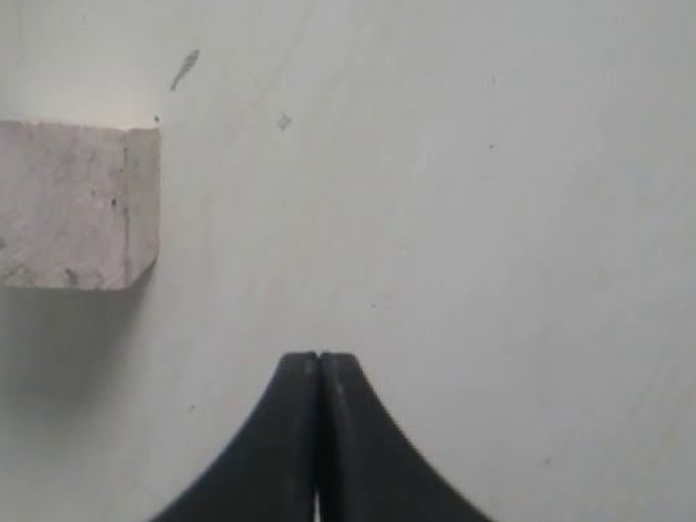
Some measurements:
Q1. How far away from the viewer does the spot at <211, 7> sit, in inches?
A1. 7.1 in

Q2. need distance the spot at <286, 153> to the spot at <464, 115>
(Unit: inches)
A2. 2.1 in

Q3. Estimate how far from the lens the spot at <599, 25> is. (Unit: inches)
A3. 7.6 in

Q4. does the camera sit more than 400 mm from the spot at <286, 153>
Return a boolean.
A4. False

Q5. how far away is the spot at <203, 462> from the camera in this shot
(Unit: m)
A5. 0.210 m

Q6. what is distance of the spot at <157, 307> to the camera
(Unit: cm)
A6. 19.8 cm

